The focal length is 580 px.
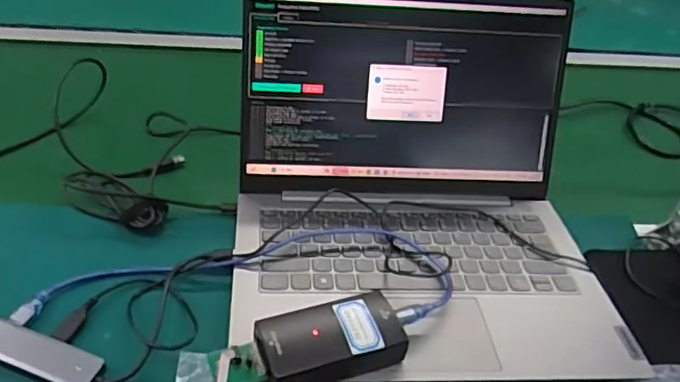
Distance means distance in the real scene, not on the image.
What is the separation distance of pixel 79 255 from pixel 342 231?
0.236 meters

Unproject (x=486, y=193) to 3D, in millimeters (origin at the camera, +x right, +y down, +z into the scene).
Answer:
(155, 2, 625)

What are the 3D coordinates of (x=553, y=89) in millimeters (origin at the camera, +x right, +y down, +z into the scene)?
(218, -104, 603)

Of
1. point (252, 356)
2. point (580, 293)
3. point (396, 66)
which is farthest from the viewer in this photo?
point (396, 66)

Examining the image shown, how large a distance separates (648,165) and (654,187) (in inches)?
1.24

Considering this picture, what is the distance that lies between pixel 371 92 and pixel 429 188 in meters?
0.121

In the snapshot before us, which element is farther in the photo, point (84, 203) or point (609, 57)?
point (609, 57)

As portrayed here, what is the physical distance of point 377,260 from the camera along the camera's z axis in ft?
1.719

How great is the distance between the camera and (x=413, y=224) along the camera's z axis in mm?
571

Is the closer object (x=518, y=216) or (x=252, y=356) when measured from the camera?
(x=252, y=356)

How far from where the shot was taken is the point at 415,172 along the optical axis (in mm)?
611

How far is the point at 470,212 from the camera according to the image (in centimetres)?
59.3

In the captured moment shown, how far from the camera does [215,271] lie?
49.3 cm

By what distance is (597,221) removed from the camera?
0.620 m

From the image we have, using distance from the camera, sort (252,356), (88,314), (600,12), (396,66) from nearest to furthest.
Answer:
(252,356)
(88,314)
(396,66)
(600,12)

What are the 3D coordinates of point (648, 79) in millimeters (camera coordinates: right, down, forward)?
(442, -160, 849)

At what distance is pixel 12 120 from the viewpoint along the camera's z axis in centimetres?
67.3

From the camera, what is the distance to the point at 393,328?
430 mm

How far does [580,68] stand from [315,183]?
0.557 m

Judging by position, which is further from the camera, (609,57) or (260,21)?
(609,57)

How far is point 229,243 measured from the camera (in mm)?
524

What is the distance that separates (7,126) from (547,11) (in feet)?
2.015

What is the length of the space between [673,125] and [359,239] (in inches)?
20.55
